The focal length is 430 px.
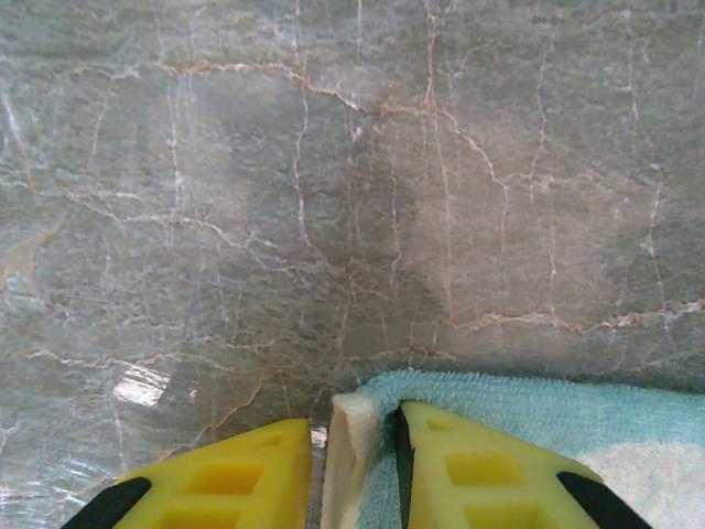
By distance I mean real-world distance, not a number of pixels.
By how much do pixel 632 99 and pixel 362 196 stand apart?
0.06 metres

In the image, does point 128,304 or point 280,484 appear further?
point 128,304

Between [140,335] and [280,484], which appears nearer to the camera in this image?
[280,484]

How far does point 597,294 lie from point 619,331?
0.036 ft

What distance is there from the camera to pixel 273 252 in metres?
0.08

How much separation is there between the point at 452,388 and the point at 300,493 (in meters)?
0.04

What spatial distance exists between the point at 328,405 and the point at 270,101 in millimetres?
62

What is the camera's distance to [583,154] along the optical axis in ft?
0.28

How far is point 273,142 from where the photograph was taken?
0.260 ft

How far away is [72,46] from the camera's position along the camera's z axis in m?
0.07

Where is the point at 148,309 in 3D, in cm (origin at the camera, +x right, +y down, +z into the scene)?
(-3.9, 0.9, 8.4)

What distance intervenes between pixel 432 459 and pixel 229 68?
73 millimetres

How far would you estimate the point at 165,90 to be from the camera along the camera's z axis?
0.248ft

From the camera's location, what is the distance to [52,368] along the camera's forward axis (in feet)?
0.28

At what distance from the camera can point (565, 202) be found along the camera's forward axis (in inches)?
3.42

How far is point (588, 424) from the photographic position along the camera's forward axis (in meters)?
0.09

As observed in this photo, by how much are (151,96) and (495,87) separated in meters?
0.06

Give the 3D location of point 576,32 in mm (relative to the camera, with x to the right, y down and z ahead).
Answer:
(42, -43, 79)

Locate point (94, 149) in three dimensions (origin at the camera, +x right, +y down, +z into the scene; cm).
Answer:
(-4.5, -2.1, 7.7)

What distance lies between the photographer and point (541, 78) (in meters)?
0.08
